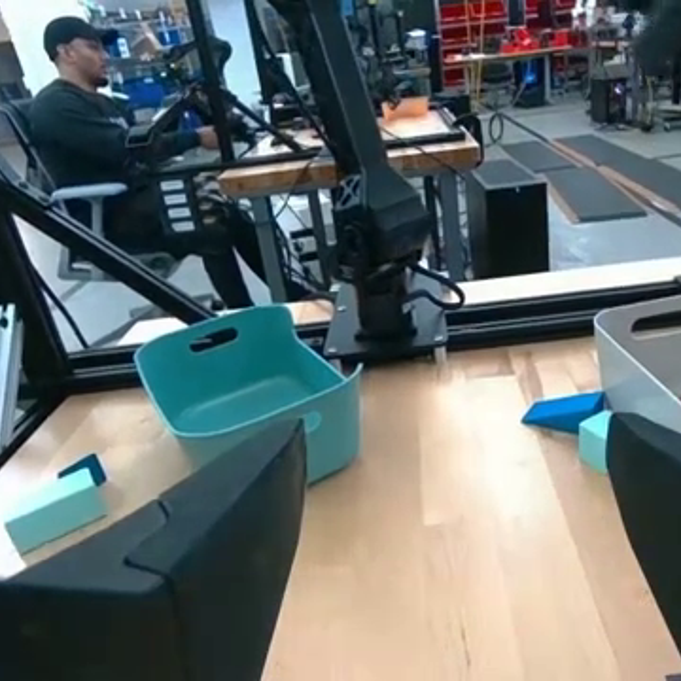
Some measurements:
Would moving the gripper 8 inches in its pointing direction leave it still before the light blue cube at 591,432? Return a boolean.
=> true
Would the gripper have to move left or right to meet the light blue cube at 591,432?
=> right
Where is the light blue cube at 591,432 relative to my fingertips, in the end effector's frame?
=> right: 4.6 inches / down: 6.4 inches / forward: 11.3 inches
